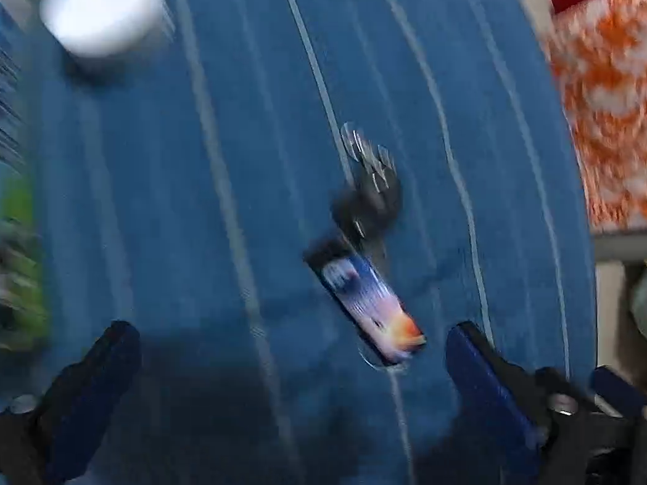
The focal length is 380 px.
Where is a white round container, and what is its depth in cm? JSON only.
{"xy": [105, 10], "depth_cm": 16.5}
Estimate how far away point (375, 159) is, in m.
0.207
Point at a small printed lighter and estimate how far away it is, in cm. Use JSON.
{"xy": [345, 272], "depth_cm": 19.9}
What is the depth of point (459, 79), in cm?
21.8
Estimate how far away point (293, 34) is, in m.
0.210
